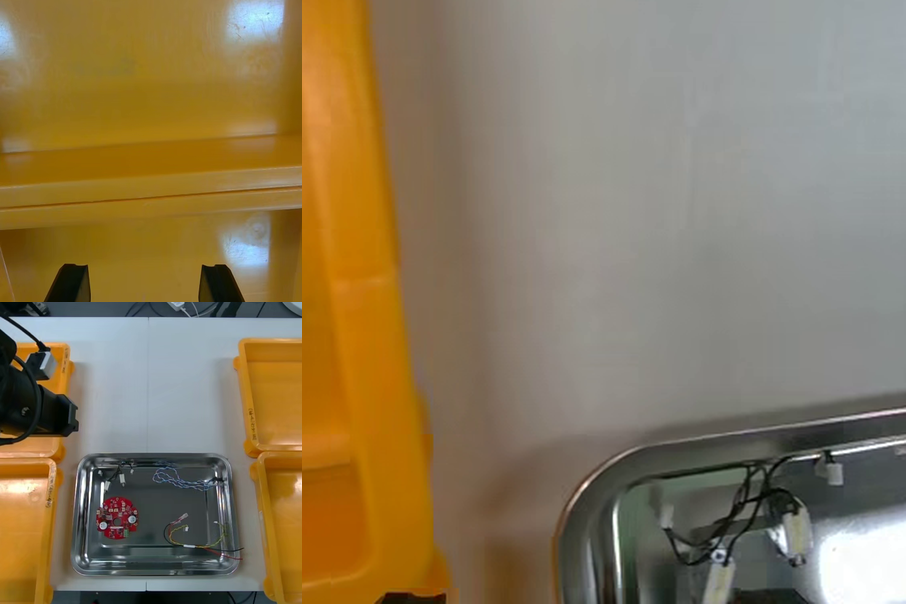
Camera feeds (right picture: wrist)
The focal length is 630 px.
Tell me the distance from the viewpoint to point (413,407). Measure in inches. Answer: approximately 6.3 in
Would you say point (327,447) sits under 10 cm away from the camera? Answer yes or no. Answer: no
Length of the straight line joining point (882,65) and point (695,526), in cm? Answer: approximately 19.6 cm
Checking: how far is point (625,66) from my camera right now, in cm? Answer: approximately 22.4 cm
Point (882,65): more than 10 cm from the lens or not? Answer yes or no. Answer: yes
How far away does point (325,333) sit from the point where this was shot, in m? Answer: approximately 0.216 m
